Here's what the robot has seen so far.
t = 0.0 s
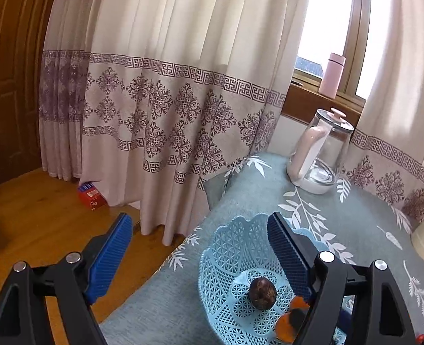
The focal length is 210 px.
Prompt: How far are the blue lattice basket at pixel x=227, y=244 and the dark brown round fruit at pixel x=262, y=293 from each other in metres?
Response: 0.077 m.

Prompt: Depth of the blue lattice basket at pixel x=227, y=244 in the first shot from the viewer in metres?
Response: 0.247 m.

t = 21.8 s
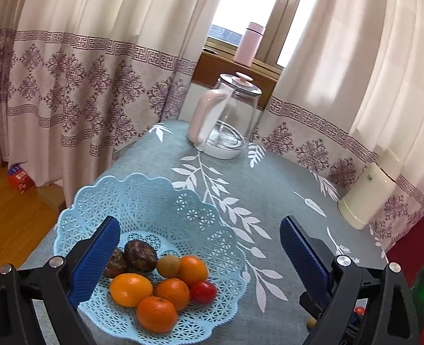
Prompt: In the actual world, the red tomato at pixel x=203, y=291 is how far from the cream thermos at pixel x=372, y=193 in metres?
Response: 0.544 m.

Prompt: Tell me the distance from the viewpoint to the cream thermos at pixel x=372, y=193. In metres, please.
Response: 0.463 m.

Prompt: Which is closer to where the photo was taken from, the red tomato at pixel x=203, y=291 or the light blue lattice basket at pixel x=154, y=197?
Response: The red tomato.

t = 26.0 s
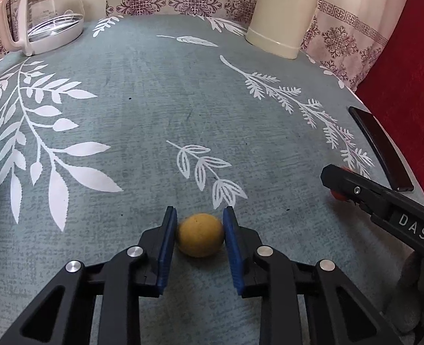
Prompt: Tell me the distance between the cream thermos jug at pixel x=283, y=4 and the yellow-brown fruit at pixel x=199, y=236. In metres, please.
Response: 0.422 m.

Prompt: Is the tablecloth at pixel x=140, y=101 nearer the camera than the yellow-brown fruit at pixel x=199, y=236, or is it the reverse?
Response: The yellow-brown fruit.

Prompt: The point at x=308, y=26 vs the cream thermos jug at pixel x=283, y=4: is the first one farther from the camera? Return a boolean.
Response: True

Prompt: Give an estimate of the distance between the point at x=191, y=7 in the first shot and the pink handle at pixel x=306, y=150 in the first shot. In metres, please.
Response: 0.599 m.

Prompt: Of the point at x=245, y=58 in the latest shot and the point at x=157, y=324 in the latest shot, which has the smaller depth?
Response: The point at x=157, y=324 in the latest shot.

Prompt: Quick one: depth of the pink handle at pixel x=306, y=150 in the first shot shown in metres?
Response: 0.409 m.

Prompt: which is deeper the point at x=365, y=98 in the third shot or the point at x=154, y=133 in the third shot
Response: The point at x=365, y=98 in the third shot.

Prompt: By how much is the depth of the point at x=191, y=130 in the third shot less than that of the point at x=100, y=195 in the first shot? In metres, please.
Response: 0.972 m.

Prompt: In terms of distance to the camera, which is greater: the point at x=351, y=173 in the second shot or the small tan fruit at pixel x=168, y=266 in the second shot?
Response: The point at x=351, y=173 in the second shot.

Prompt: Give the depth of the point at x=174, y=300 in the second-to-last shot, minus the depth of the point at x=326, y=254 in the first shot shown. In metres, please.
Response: 0.107 m.

